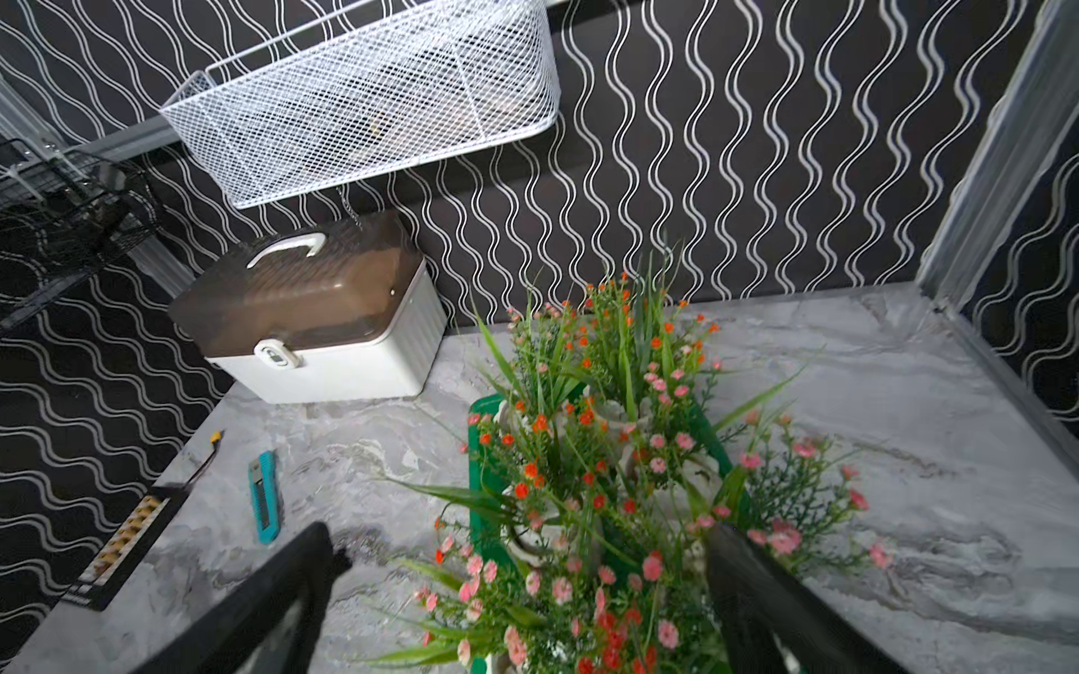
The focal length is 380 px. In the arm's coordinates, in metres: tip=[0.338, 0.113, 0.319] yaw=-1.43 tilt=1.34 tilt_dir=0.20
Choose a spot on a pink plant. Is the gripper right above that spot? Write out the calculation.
Pink plant: pixel (669, 633)
Spot straight below the gripper: below the picture
Gap right in the picture ≈ 0.036 m
Gap up in the picture ≈ 0.018 m
Picture right, in the arm's axes = (cos(yaw), sin(yaw)) = (cos(-1.43), sin(-1.43)) = (0.140, -0.990)
Picture up, in the arm's axes = (-sin(yaw), cos(yaw)) = (0.990, 0.140)
Move = gap right · picture right + gap up · picture up = 0.036 · (0.140, -0.990) + 0.018 · (0.990, 0.140) = (0.023, -0.033) m
Goal = tip + move = (0.338, 0.113) + (0.023, -0.033) = (0.361, 0.080) m
Length of the move = √(0.023² + (-0.033)²) = 0.040 m
Lined up (within 0.02 m)? 0.040 ≥ 0.02, so no
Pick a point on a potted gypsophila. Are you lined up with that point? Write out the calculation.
Potted gypsophila: pixel (522, 605)
Spot straight below the gripper: below the picture
Gap right in the picture ≈ -0.046 m
Gap up in the picture ≈ 0.035 m
Picture right, in the arm's axes = (cos(yaw), sin(yaw)) = (cos(-1.43), sin(-1.43)) = (0.140, -0.990)
Picture up, in the arm's axes = (-sin(yaw), cos(yaw)) = (0.990, 0.140)
Move = gap right · picture right + gap up · picture up = -0.046 · (0.140, -0.990) + 0.035 · (0.990, 0.140) = (0.028, 0.050) m
Goal = tip + move = (0.338, 0.113) + (0.028, 0.050) = (0.366, 0.163) m
Length of the move = √(0.028² + 0.050²) = 0.057 m
Lined up (within 0.02 m)? 0.057 ≥ 0.02, so no
